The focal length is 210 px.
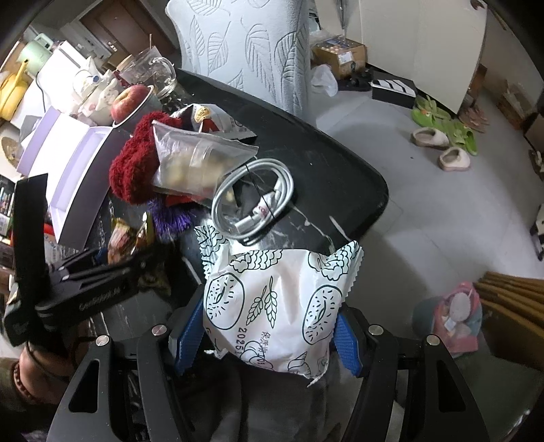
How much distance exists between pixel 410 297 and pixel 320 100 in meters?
1.223

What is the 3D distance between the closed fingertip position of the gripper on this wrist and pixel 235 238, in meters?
0.059

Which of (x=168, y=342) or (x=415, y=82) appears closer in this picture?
(x=168, y=342)

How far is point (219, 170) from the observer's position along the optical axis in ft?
0.515

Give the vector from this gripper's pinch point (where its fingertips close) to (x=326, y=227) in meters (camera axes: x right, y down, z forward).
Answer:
(0.047, -0.040, 0.038)

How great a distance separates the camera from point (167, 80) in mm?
294

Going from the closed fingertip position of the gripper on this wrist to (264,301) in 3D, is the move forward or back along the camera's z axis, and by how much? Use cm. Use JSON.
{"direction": "back", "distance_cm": 3.8}

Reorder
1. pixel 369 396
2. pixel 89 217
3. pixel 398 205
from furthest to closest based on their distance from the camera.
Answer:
pixel 398 205 > pixel 89 217 > pixel 369 396

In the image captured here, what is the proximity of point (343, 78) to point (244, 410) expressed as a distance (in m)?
1.655

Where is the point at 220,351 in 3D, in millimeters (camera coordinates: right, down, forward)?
(-24, 60, 93)

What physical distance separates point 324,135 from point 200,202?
14.2 cm

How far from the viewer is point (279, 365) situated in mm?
86

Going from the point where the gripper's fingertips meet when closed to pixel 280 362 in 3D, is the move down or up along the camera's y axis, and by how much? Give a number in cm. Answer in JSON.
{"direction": "down", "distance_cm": 2.5}

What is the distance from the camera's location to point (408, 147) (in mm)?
880

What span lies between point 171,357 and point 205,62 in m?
0.616

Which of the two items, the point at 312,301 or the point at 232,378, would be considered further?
the point at 232,378

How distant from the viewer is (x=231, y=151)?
15.5 centimetres

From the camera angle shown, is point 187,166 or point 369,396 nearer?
point 369,396

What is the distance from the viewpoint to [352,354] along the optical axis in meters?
0.066

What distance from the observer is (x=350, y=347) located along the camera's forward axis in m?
0.070

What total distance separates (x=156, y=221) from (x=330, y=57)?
4.891 feet

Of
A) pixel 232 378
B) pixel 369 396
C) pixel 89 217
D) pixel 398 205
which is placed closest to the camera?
pixel 369 396

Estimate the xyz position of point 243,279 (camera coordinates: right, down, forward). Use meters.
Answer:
(-0.011, 0.022, 0.095)

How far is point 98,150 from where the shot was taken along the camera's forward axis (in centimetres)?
23.9

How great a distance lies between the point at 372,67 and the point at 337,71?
326 mm

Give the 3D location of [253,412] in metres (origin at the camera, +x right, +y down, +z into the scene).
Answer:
(-0.013, 0.168, 0.142)

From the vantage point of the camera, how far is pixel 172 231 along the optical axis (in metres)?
0.211
